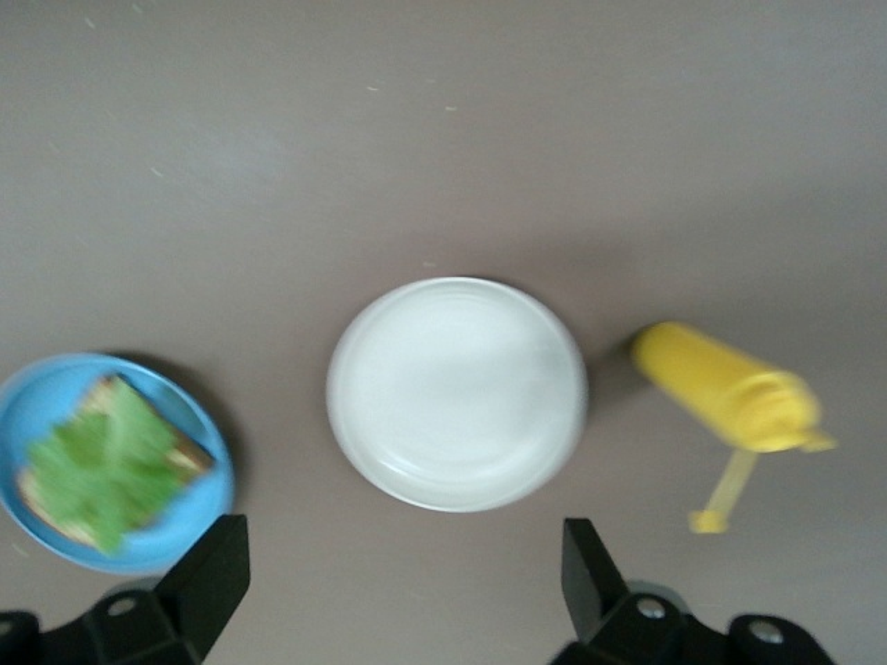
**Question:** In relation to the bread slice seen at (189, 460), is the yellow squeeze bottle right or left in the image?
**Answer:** right

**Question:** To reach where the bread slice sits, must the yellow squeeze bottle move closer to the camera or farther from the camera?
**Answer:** farther

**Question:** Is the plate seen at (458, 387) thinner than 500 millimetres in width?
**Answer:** yes

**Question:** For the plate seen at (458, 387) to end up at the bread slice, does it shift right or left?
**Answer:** left

